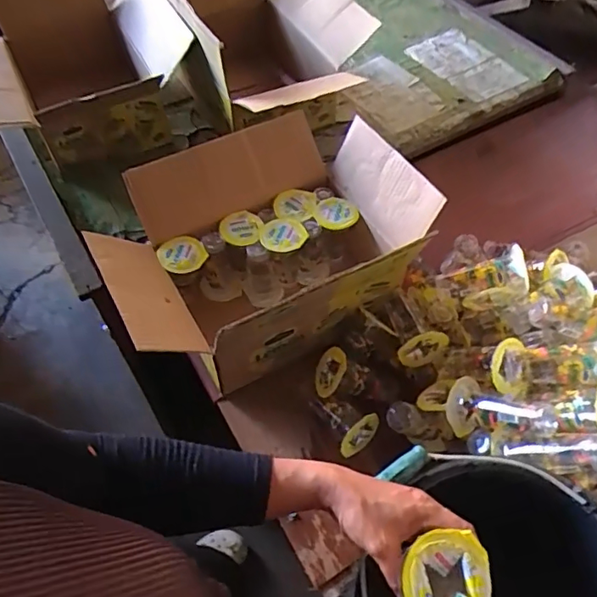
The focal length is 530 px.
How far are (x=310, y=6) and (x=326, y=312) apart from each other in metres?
0.643

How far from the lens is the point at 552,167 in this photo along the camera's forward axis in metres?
1.129

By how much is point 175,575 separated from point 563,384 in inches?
20.76

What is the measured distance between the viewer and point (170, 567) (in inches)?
12.74

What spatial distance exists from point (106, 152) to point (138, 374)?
0.425 m

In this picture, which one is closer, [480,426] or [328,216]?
[480,426]

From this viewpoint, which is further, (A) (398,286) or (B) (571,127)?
(B) (571,127)

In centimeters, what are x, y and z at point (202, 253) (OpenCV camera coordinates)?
(-14.9, -6.9, 81.3)

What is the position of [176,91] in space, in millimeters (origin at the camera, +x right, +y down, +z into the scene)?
(-248, -423, 1072)

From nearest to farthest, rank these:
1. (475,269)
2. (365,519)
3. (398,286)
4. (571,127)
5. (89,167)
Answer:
1. (365,519)
2. (475,269)
3. (398,286)
4. (89,167)
5. (571,127)

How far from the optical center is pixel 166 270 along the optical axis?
80.1 cm

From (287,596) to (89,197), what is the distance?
1035mm

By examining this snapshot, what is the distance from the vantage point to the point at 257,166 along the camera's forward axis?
86.3 cm

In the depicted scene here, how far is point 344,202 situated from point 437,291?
0.725ft

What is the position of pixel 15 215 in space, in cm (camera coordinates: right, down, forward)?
(-96.5, -28.2, 179.4)

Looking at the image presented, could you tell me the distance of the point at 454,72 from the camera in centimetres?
126.4

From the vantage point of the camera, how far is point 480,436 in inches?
27.11

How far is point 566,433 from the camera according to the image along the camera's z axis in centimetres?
62.0

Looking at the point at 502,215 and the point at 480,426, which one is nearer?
the point at 480,426

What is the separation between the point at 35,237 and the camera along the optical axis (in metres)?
1.786

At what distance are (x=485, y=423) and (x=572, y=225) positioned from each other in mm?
579

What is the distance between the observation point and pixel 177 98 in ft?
3.568

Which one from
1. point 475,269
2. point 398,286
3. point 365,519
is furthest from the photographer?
point 398,286
